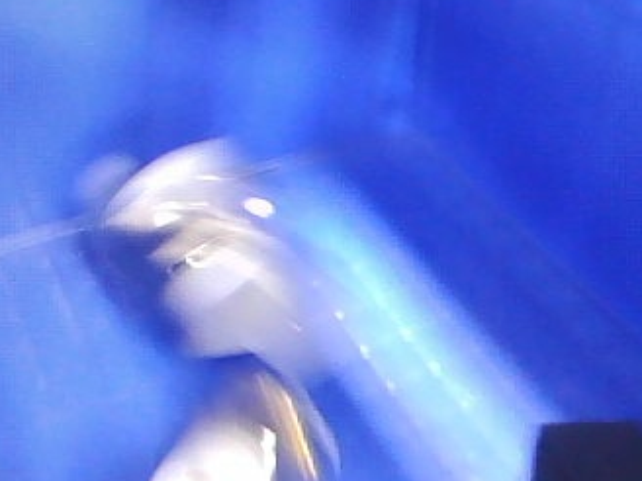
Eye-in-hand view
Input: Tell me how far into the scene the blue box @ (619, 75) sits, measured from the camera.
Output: approximately 38.2 cm
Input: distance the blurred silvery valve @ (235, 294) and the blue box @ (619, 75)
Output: approximately 17.4 cm
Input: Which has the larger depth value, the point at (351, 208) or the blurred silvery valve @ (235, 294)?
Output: the point at (351, 208)
